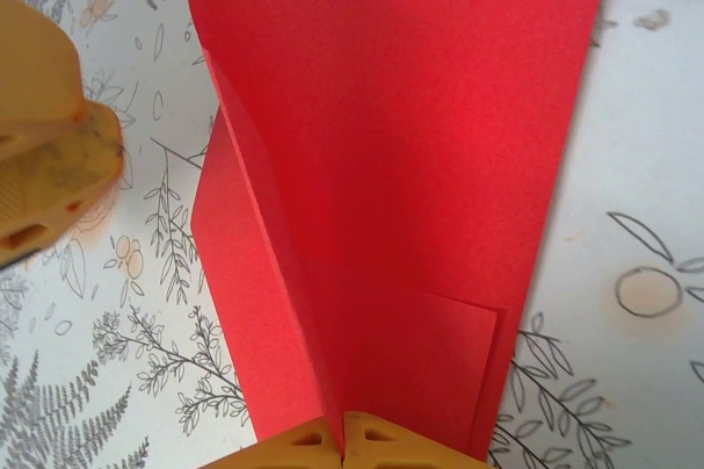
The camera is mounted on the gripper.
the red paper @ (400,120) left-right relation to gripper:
right
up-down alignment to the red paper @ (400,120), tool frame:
0.058 metres up
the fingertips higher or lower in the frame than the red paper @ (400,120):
lower
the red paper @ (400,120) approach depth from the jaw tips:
0.034 metres
